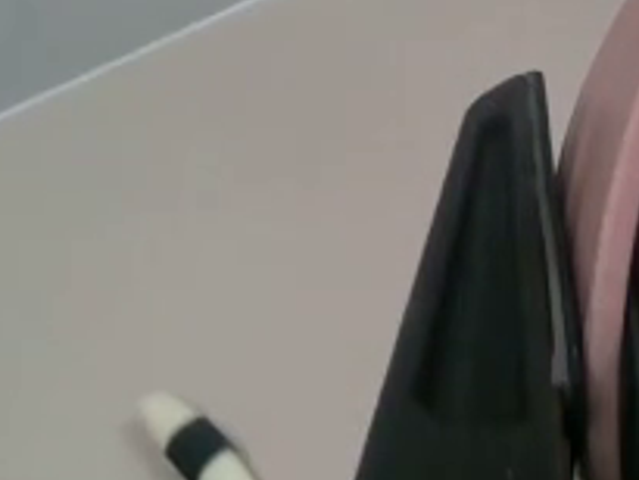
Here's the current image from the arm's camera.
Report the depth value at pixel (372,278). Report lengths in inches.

~20.3 in

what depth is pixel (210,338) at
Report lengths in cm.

~50.4 cm

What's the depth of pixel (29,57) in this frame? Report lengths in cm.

~69.6 cm

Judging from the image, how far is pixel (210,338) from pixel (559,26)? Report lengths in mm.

~333 mm

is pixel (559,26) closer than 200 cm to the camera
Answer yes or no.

Yes

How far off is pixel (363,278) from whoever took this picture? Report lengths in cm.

~51.8 cm

